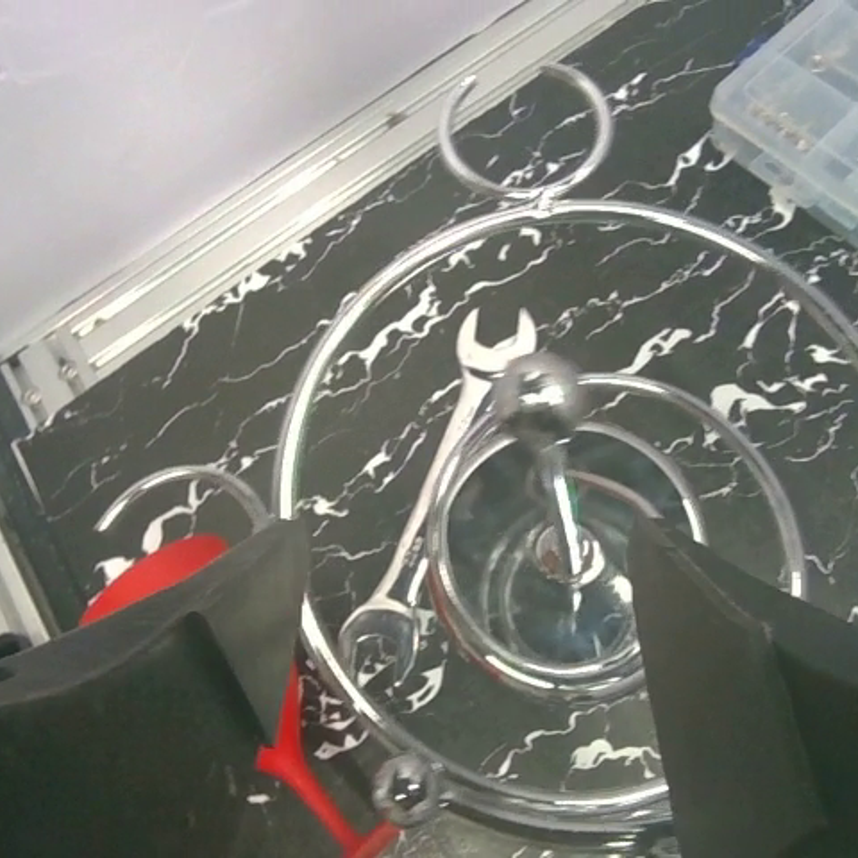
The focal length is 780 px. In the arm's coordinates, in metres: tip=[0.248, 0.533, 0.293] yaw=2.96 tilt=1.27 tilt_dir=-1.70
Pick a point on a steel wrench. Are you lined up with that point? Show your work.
Steel wrench: at (383, 617)
Going straight down, the gripper lands at: (541, 666)
Offset right in the picture: about -0.083 m
Offset up in the picture: about 0.026 m
Picture right, in the arm's axes = (cos(yaw), sin(yaw)) = (cos(2.96), sin(2.96)) = (-0.984, 0.181)
Picture up, in the arm's axes = (-sin(yaw), cos(yaw)) = (-0.181, -0.984)
Move = offset right * picture right + offset up * picture up = -0.083 * (-0.984, 0.181) + 0.026 * (-0.181, -0.984) = (0.077, -0.041) m
New position = tip + move = (0.248, 0.533) + (0.077, -0.041) = (0.325, 0.492) m
Distance to move = sqrt(0.077^2 + (-0.041)^2) = 0.087 m
Lined up (within 0.02 m)? 0.087 >= 0.02, so no
